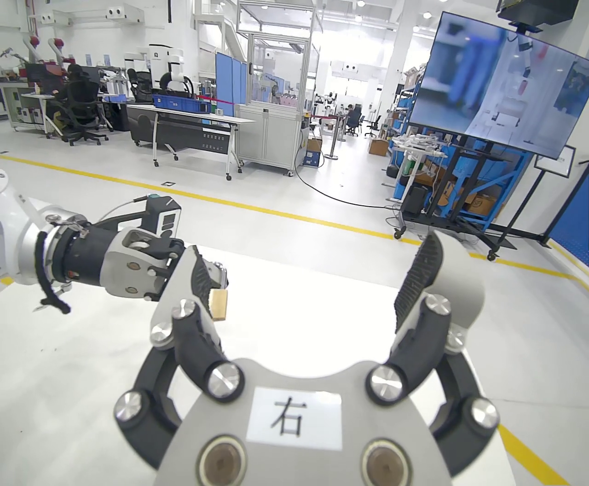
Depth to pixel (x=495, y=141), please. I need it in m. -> about 1.826 m
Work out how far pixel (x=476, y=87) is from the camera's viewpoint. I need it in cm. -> about 167.2 cm
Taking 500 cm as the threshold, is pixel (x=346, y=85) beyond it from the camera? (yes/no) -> yes
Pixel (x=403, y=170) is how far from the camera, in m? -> about 3.649 m
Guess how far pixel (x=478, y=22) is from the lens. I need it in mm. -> about 1472 mm
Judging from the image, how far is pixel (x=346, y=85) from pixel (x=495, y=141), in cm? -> about 591.0 cm
